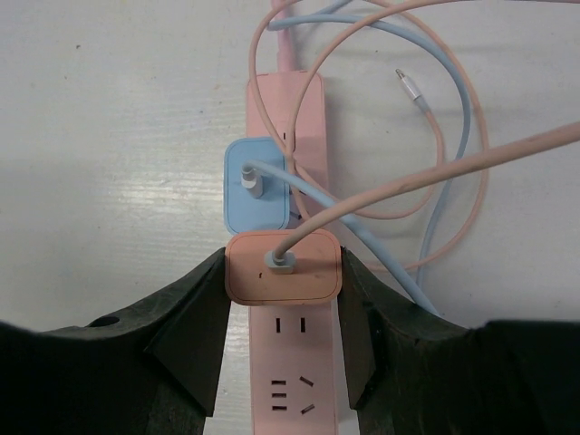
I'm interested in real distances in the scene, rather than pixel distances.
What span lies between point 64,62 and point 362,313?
10.47 inches

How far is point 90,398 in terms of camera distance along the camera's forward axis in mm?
54

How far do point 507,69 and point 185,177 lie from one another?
20.7cm

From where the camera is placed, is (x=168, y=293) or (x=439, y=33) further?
(x=439, y=33)

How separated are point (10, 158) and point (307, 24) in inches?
8.59

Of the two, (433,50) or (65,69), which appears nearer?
(433,50)

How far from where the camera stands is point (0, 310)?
229 mm

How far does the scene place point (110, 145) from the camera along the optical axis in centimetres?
23.2

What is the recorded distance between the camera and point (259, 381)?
0.181 metres

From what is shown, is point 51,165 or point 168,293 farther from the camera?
point 51,165

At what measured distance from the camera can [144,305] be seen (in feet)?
0.292

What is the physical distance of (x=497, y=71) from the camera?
211 mm

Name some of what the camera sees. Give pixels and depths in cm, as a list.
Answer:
- pink power strip (292, 362): 18.0 cm
- orange-pink charger plug (283, 266): 12.1 cm
- blue charger plug (256, 214): 14.5 cm

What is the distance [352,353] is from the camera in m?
0.104

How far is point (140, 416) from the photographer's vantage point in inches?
2.66

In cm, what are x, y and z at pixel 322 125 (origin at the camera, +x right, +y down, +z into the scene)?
(1.3, -4.8, 18.8)

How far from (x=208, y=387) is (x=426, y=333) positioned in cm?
7.2

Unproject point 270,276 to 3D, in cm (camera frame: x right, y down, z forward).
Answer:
(-1.0, 2.2, 12.8)
